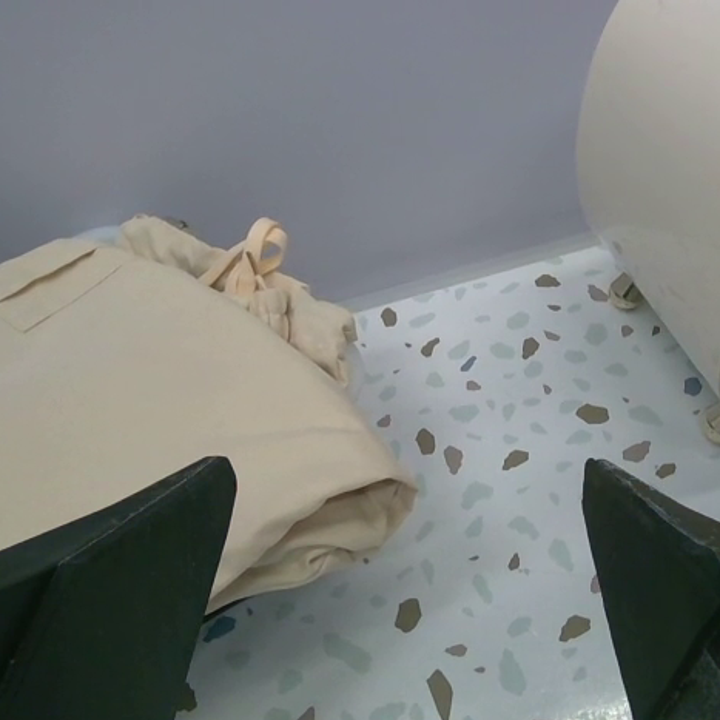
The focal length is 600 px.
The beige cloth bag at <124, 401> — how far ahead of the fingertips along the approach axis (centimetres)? 9.2 centimetres.
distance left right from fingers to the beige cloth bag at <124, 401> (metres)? Left by 0.135 metres.
